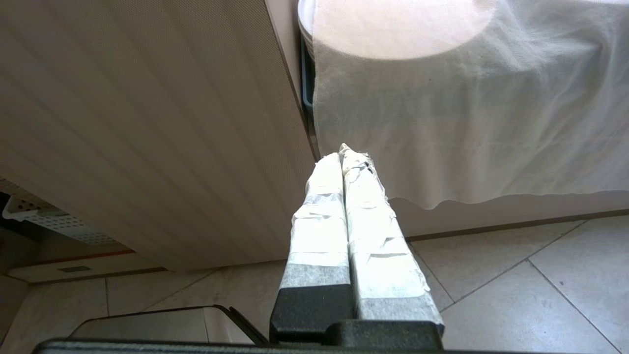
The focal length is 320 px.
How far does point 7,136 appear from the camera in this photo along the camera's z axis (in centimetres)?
34.7

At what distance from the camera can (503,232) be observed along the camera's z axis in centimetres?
68.9

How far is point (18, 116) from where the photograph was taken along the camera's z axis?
0.322m

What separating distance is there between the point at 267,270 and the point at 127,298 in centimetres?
36.6

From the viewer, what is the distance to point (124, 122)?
336mm

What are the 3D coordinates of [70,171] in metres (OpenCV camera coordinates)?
(-0.320, -0.008, 0.408)

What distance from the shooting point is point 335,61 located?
35.1 cm

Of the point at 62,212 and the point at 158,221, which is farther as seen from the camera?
the point at 62,212

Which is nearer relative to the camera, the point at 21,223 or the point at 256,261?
the point at 256,261

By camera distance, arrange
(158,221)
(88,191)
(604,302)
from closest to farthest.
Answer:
(88,191), (158,221), (604,302)

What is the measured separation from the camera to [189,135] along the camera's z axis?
1.180ft

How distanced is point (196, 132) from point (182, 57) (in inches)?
3.86

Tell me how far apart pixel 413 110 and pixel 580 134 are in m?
0.246

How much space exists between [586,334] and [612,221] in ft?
0.850

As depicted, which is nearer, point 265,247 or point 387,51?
point 387,51

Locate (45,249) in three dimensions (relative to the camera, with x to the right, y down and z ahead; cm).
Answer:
(-69.9, 18.5, 80.7)

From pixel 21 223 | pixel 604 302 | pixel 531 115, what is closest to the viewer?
pixel 531 115

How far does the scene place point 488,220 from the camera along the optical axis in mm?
629

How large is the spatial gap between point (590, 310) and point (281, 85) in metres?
0.699

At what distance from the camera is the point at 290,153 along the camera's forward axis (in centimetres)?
39.3

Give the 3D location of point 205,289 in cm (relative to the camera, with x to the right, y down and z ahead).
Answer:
(-26.1, 26.7, 75.2)

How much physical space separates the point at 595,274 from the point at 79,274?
1.155 m

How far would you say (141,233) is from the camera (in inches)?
22.49
